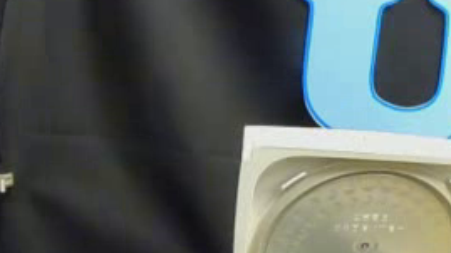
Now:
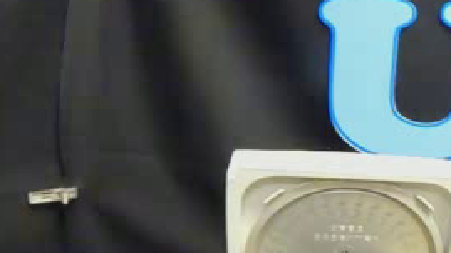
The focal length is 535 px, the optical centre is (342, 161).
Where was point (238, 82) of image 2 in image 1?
[202, 58]
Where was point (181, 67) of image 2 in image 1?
[139, 40]
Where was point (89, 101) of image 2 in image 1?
[31, 76]
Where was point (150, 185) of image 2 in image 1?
[96, 171]
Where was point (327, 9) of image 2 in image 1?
out of view
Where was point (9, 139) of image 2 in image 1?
out of view
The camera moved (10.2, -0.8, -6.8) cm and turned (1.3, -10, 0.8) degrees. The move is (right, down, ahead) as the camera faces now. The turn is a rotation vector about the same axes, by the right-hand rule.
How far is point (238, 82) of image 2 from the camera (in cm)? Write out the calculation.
Match in image 1: (202, 58)
Lens distortion: too large to triangulate
Estimated depth ≈ 91.9 cm
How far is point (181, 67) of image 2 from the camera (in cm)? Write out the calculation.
Match in image 1: (139, 40)
Lens distortion: too large to triangulate
Estimated depth ≈ 92.5 cm
